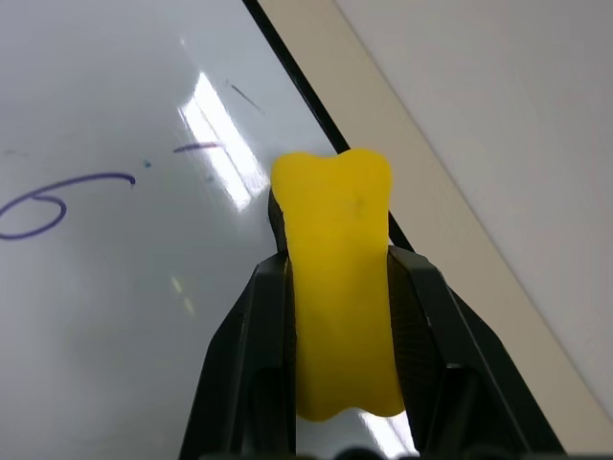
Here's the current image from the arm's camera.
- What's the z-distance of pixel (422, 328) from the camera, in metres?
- It's about 0.069 metres away.
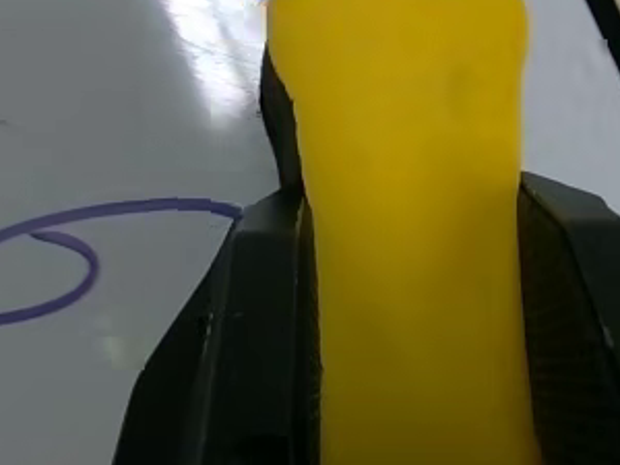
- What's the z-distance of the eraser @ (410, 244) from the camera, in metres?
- It's about 0.092 metres away.
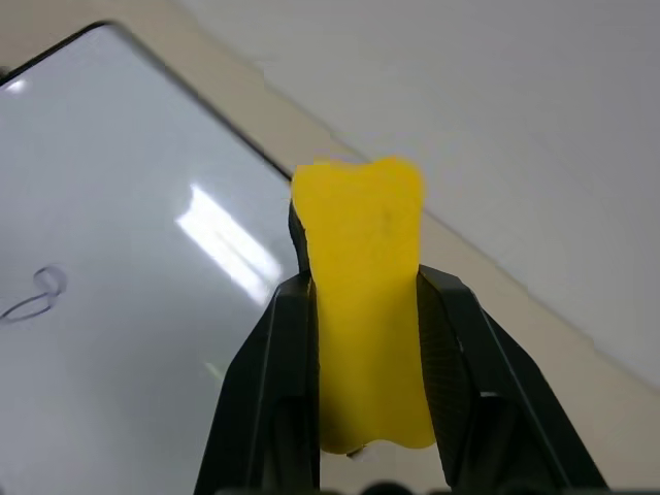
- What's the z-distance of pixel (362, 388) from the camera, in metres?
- It's about 0.090 metres away.
